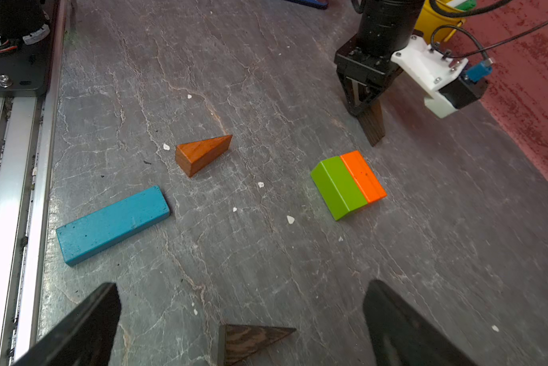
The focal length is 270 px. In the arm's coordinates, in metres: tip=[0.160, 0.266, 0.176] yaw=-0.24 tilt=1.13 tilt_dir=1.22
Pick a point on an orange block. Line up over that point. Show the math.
Orange block: at (371, 188)
Spot straight below the gripper: (193, 338)
Error right in the image ≈ 0.184 m
Error up in the image ≈ 0.137 m
Image right, in the arm's axes = (cos(yaw), sin(yaw)) = (cos(-0.24), sin(-0.24)) = (0.971, -0.238)
Image up, in the arm's axes = (-sin(yaw), cos(yaw)) = (0.238, 0.971)
Move = error right × image right + error up × image up = 0.184 × (0.971, -0.238) + 0.137 × (0.238, 0.971) = (0.211, 0.089) m
Target = tip + move = (0.160, 0.266) + (0.211, 0.089) = (0.371, 0.355) m
Distance to move = √(0.211² + 0.089²) = 0.229 m
Lined up already (within 0.02 m)? 0.229 ≥ 0.02, so no
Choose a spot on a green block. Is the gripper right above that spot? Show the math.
Green block: at (342, 195)
Spot straight below the gripper: (193, 338)
Error right in the image ≈ 0.145 m
Error up in the image ≈ 0.125 m
Image right, in the arm's axes = (cos(yaw), sin(yaw)) = (cos(-0.24), sin(-0.24)) = (0.971, -0.238)
Image up, in the arm's axes = (-sin(yaw), cos(yaw)) = (0.238, 0.971)
Move = error right × image right + error up × image up = 0.145 × (0.971, -0.238) + 0.125 × (0.238, 0.971) = (0.171, 0.087) m
Target = tip + move = (0.160, 0.266) + (0.171, 0.087) = (0.331, 0.353) m
Distance to move = √(0.171² + 0.087²) = 0.192 m
Lined up (within 0.02 m)? 0.192 ≥ 0.02, so no
